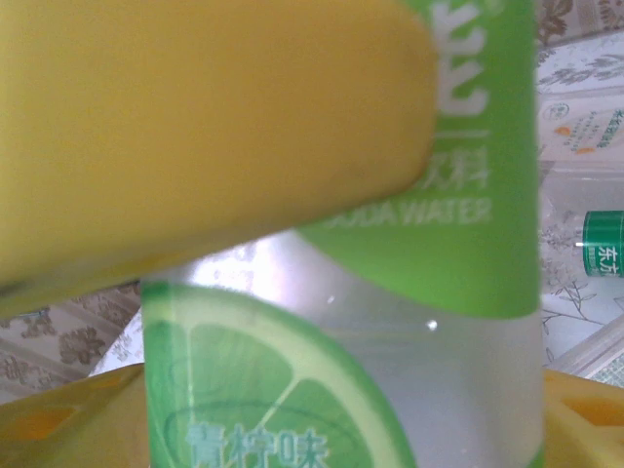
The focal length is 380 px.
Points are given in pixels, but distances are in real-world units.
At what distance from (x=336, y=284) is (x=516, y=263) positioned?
0.026 m

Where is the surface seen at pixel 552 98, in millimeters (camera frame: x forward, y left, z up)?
(284, -179, 101)

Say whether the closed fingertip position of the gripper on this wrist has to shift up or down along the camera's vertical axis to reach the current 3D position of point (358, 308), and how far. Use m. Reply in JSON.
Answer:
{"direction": "up", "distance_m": 0.025}

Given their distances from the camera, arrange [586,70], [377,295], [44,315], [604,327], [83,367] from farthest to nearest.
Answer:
[83,367] > [44,315] > [586,70] > [604,327] > [377,295]

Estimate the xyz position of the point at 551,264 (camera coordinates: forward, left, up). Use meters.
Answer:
(0.231, -0.145, -0.019)

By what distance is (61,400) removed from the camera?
72 mm

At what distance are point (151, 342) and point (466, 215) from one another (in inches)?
2.07

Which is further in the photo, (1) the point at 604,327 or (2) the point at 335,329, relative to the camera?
(1) the point at 604,327

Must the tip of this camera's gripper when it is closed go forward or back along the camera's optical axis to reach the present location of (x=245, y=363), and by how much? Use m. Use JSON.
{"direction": "back", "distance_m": 0.037}

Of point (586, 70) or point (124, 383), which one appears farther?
point (586, 70)

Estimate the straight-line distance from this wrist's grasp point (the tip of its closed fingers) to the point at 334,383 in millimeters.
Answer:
40

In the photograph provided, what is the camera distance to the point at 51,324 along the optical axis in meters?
0.609

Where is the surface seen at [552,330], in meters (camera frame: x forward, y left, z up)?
(0.237, -0.149, -0.061)

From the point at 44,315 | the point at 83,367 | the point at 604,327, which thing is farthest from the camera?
the point at 83,367

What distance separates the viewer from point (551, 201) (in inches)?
9.58

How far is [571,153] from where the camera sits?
246 mm

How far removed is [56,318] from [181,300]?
0.697 metres

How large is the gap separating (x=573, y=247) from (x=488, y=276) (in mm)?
204

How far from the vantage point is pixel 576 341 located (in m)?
0.225

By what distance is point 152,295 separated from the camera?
0.193 ft

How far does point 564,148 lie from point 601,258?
0.083m

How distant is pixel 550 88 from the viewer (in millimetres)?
367

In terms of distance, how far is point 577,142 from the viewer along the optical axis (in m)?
0.248

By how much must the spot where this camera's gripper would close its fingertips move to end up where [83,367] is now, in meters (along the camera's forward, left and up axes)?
(0.552, 0.398, -0.193)

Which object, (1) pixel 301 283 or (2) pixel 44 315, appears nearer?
(1) pixel 301 283

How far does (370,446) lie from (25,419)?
61 mm

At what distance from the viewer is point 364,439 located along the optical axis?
55 mm
